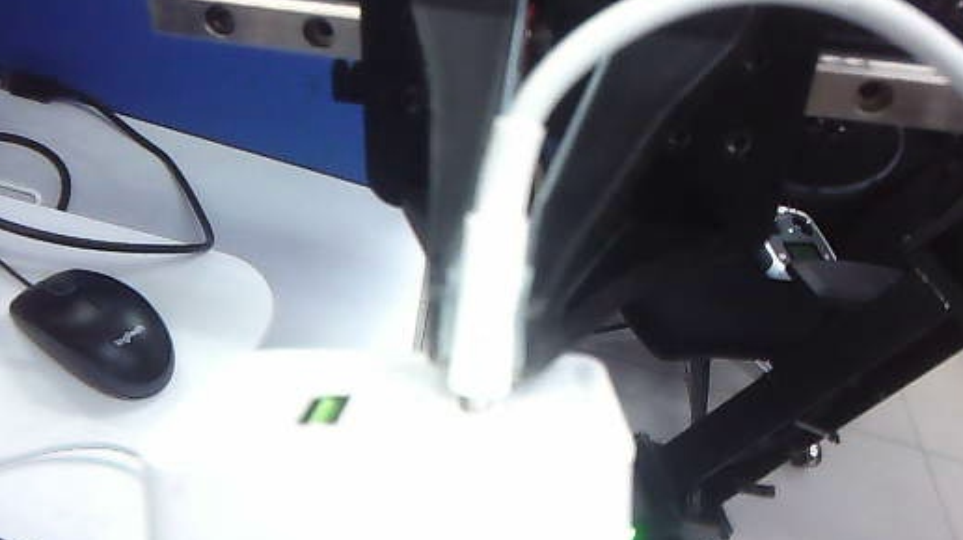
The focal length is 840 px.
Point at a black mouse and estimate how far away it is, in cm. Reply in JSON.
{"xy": [92, 330], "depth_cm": 51.7}
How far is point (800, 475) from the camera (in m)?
1.743
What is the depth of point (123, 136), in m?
0.760
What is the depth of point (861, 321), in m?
0.471
